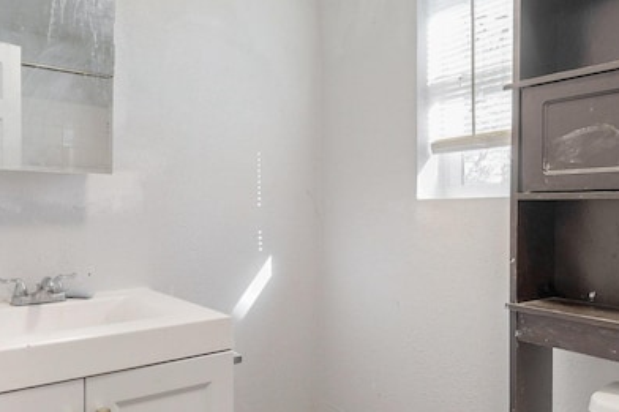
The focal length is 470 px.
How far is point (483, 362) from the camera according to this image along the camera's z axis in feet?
4.92

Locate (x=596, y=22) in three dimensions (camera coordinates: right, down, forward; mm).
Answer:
(708, -462, 1309)

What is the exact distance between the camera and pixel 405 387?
1703mm

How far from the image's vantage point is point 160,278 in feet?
5.07

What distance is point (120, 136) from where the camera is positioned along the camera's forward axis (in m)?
1.46

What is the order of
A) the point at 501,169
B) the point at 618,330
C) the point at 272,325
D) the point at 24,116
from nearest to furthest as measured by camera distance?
the point at 618,330, the point at 24,116, the point at 501,169, the point at 272,325

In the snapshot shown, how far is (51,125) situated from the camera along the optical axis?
1.30 meters

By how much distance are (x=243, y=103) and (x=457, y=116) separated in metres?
0.76

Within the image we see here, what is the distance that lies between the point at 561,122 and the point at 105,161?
1230 millimetres

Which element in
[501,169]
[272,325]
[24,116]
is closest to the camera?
[24,116]

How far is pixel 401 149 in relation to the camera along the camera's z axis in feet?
5.65

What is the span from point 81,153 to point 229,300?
758mm

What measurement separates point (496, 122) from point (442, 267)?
1.58 feet

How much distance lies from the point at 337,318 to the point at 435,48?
1.08m

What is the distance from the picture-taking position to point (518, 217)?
1.23 m

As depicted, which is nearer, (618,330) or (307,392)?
(618,330)

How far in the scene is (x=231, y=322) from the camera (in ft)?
3.83

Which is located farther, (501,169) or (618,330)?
(501,169)

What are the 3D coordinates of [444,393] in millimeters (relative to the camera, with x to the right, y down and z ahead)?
(424, 610, 1594)

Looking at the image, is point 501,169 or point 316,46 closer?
point 501,169

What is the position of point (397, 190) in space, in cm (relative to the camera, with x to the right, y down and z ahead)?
(30, -6, 173)

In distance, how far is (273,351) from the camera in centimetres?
186

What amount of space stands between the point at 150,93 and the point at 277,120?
55 centimetres
